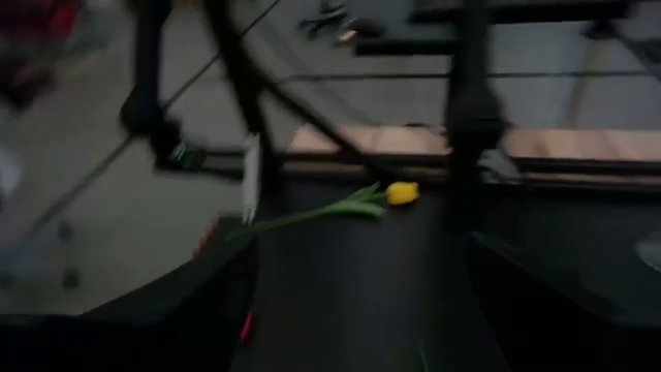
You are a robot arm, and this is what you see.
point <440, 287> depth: 0.45 m
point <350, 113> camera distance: 2.33 m
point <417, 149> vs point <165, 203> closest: Point <417, 149>
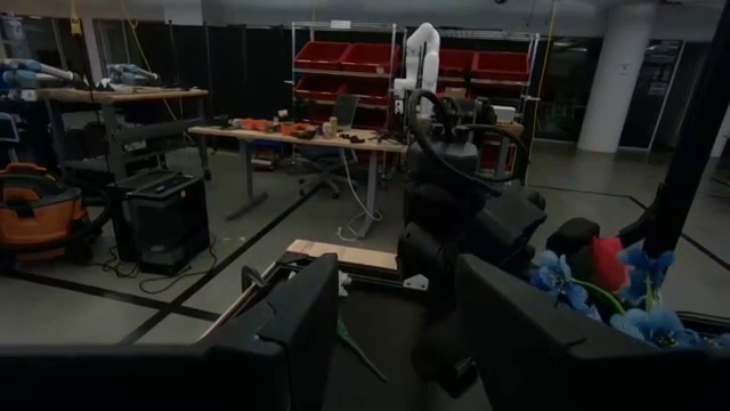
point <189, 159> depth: 4.74 m
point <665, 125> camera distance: 5.66 m
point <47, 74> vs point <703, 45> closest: Point <47, 74>
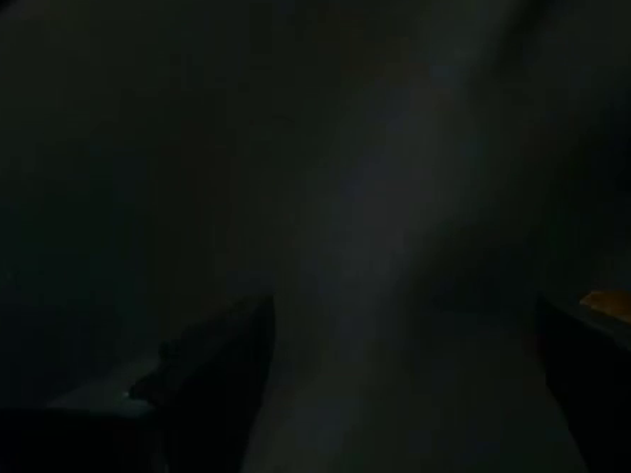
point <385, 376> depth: 0.33 m
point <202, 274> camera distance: 0.33 m
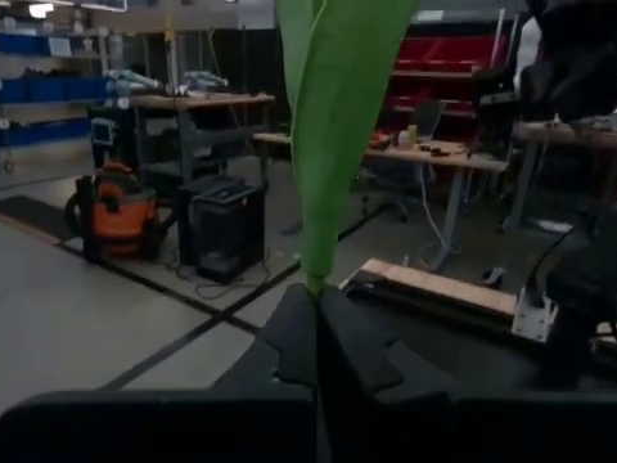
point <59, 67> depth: 4.97 m
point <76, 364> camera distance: 1.88 m
